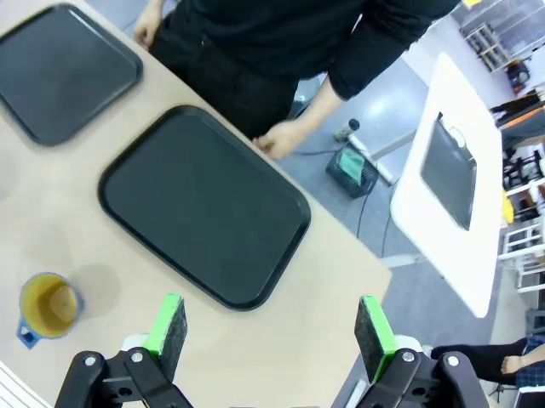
Prompt: Determine the distance from the mug @ 49,306 to the white side table @ 447,187.
Response: About 1.109m

Prompt: Give the depth of pixel 318,150 relative to the camera.
Response: About 1.839m

Prompt: Estimate how far from the lens the white side table @ 447,187 is.
Response: About 0.928m

Prompt: Is pixel 332,196 or the mug @ 49,306 the nearer one?
Response: The mug @ 49,306

Prompt: Which is the closer of the two, pixel 420,296 or pixel 88,186?
Response: Pixel 88,186

Prompt: Where along the depth axis is pixel 203,377, counting from the camera?
Response: About 0.437m

Prompt: Need depth of pixel 106,66 from the camera.
Response: About 0.490m

Prompt: Estimate depth: pixel 227,311.
Response: About 0.487m

